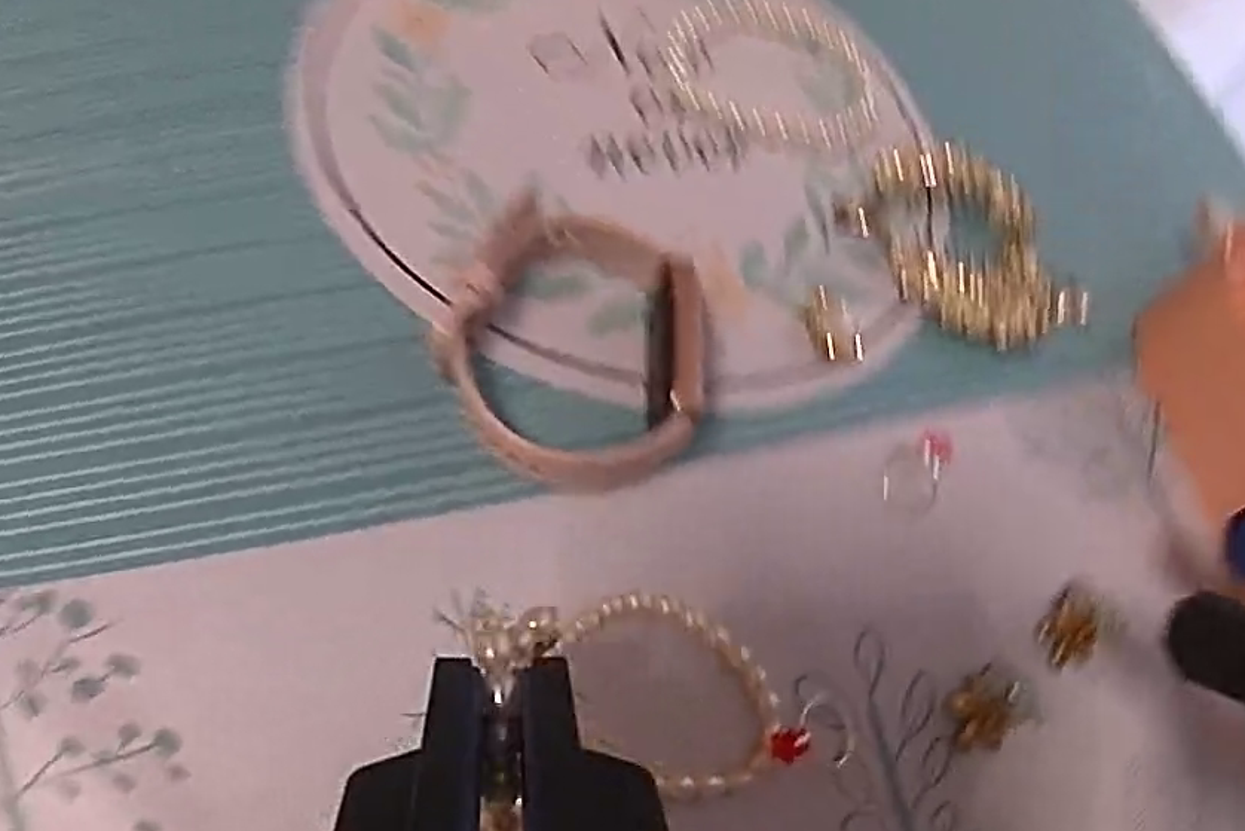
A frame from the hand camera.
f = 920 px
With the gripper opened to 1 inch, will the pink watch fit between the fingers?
no
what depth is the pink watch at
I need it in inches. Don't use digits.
nine inches
